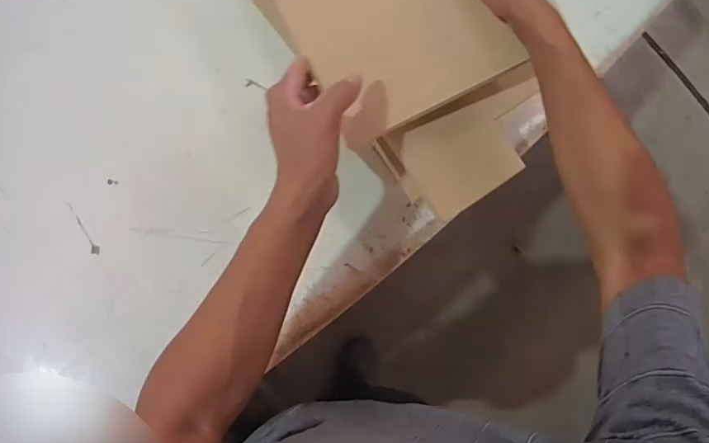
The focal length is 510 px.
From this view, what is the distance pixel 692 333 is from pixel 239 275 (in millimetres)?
349

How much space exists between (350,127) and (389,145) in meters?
0.050

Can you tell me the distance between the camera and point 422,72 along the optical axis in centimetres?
50.9

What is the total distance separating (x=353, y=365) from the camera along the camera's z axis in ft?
4.972

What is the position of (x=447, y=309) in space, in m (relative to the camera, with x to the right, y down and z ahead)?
(0.291, 0.280, 1.576)

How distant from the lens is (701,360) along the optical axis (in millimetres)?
286

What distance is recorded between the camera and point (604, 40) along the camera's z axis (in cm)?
70.8

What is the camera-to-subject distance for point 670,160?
1673mm

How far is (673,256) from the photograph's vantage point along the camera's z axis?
35.9cm

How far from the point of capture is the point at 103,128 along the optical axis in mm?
632

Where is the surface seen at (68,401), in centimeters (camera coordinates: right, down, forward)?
(-37.0, 25.0, 57.0)

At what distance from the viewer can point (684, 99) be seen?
1700 millimetres

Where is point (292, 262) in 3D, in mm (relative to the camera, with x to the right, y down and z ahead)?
(-53, 35, 431)

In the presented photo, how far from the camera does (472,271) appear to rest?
159.1cm
